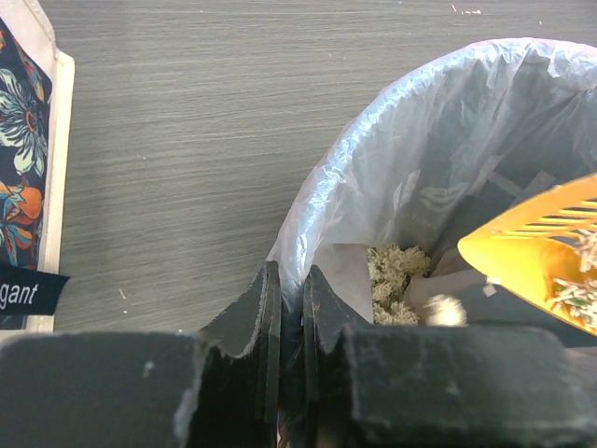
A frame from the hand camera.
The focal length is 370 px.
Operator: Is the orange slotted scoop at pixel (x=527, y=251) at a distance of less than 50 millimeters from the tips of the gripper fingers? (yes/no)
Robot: no
